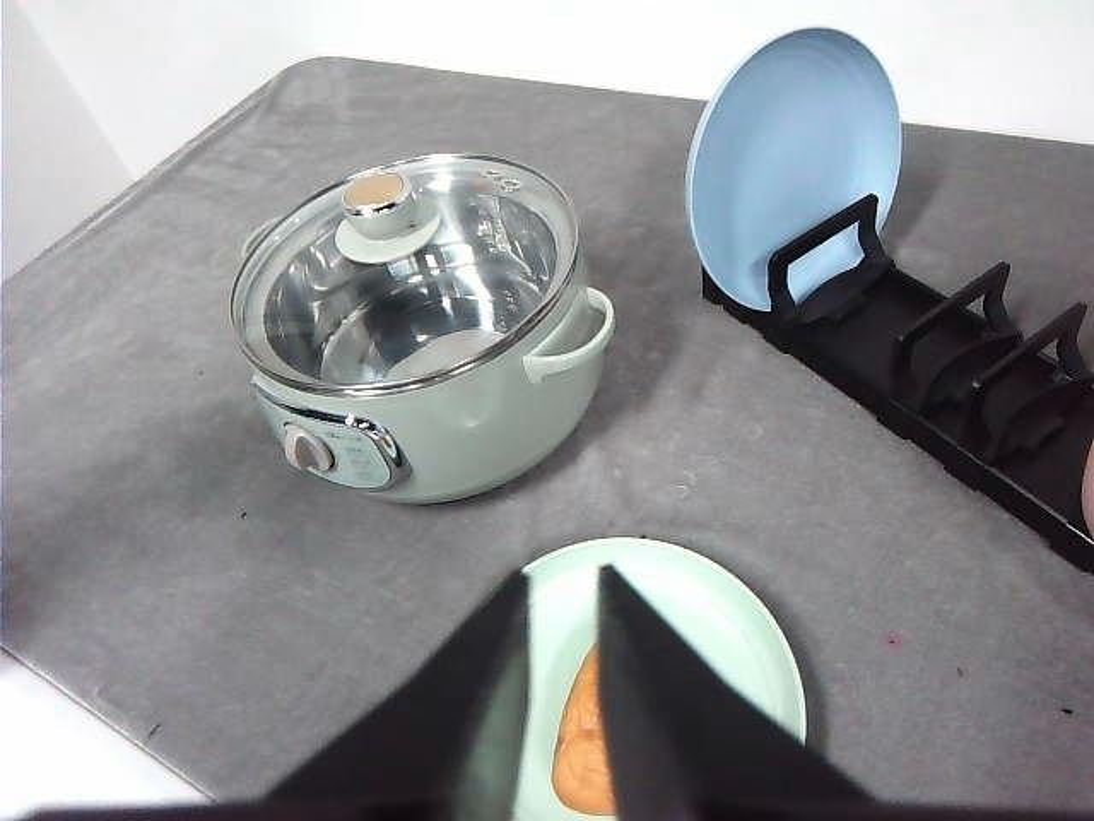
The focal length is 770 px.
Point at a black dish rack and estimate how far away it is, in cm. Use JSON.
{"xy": [951, 377], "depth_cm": 53.6}
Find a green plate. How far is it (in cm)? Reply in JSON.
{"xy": [708, 606], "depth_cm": 46.8}
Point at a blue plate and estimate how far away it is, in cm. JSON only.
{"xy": [795, 141], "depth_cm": 58.6}
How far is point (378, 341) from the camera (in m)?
0.617
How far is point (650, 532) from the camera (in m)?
0.518
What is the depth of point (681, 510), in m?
0.525
